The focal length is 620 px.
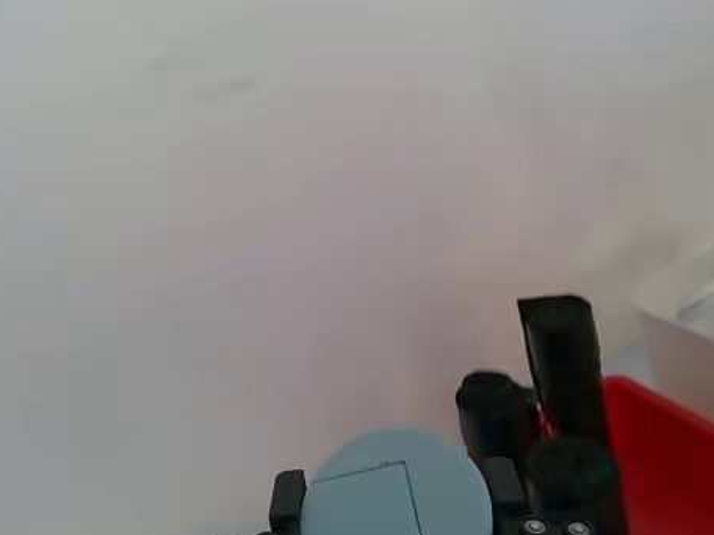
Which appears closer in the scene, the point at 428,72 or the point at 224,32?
the point at 224,32

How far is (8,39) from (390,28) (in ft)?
0.760

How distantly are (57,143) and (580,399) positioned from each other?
0.355 meters

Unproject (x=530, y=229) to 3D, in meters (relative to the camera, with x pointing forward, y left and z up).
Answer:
(0.519, -0.146, 0.032)

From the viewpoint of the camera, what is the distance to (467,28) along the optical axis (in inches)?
17.72

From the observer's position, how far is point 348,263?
0.452m

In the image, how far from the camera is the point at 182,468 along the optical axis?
1.414ft

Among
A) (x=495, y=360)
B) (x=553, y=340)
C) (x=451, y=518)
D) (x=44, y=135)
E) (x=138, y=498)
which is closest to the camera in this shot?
(x=451, y=518)

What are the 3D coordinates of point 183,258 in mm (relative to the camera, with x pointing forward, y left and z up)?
(400, 111, 5)

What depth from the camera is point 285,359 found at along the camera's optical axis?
447 millimetres

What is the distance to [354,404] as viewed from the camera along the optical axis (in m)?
0.482

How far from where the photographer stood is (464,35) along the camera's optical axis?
450 millimetres

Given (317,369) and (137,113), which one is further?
(317,369)

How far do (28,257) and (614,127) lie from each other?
464 millimetres

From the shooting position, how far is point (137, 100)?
0.367m

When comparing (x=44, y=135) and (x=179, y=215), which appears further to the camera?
(x=179, y=215)

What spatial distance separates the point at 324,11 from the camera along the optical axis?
1.322 feet

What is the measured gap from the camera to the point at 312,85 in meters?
0.410

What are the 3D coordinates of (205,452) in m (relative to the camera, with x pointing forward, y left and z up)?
(0.436, 0.107, -0.132)

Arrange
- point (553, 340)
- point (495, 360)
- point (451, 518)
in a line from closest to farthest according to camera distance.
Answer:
point (451, 518) → point (553, 340) → point (495, 360)

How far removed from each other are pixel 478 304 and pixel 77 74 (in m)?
0.336

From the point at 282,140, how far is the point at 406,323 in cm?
17.3

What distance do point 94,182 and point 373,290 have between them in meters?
0.206
